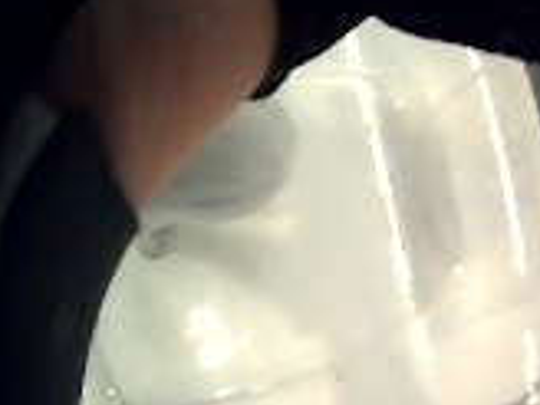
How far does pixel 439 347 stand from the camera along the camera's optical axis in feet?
0.536

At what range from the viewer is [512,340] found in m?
0.153

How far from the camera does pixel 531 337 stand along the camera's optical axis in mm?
149

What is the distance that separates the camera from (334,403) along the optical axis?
6.54 inches

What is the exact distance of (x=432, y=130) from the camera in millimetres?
197

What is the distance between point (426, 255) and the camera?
0.592 feet

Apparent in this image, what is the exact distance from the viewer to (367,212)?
19.1 centimetres

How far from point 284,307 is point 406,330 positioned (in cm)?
9.7

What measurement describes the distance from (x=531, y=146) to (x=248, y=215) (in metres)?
0.281

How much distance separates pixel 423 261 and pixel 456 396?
0.137 m

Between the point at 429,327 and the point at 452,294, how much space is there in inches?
1.36

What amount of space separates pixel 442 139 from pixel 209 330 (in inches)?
9.40

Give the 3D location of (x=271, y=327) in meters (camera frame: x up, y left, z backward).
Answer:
(-0.087, 0.003, -0.183)

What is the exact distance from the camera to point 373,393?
16.3 centimetres

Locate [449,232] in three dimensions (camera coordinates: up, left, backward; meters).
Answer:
(-0.019, -0.140, -0.181)

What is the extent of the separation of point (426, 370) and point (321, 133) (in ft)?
0.694

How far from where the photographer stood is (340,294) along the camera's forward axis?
18.2 cm

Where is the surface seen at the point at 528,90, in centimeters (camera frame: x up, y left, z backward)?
(15.6, -25.5, -19.4)
